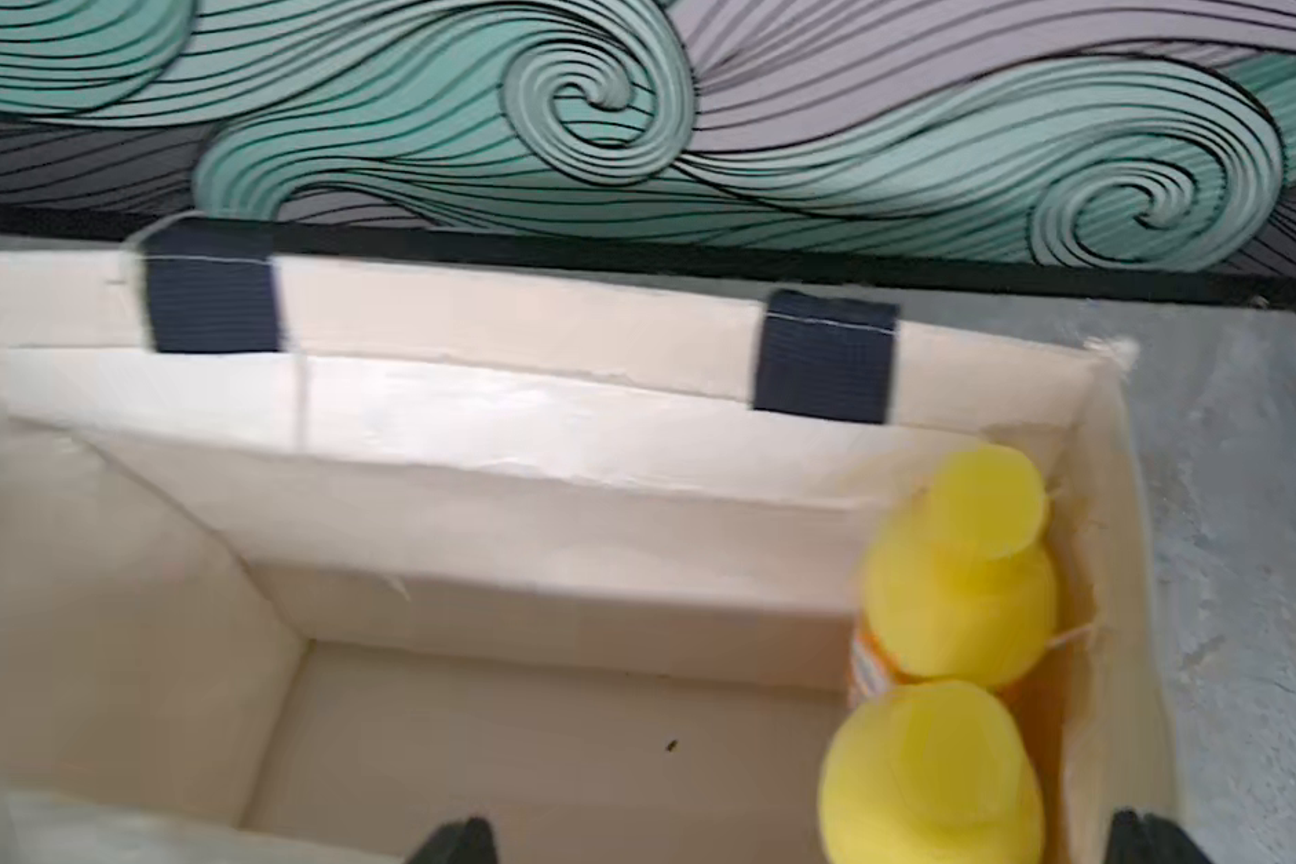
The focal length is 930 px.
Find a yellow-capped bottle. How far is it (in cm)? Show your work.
Location: (927, 775)
Opposite edges: (826, 856), (1035, 777)
Apparent span = √((1035 − 826)² + (856 − 777)²) = 223 px
True span ≈ 4.9 cm
Depth = focal length × true span / apparent span = 930 × 4.9 / 223 = 20.4 cm
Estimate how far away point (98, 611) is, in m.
0.32
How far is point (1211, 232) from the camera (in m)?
0.58
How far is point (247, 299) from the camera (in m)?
0.27
